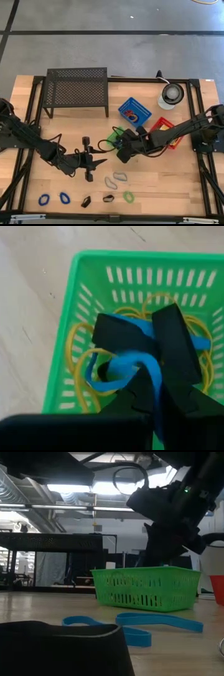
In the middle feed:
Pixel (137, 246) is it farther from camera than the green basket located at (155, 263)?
Yep.

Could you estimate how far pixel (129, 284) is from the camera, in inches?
Approximately 5.9 in.

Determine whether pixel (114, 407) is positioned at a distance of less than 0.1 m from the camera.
Yep.

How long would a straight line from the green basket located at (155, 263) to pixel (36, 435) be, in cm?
It's about 11.8 cm.

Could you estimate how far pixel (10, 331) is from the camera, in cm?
Maybe 19.2 cm.

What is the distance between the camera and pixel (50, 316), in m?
Depth: 0.189 m.

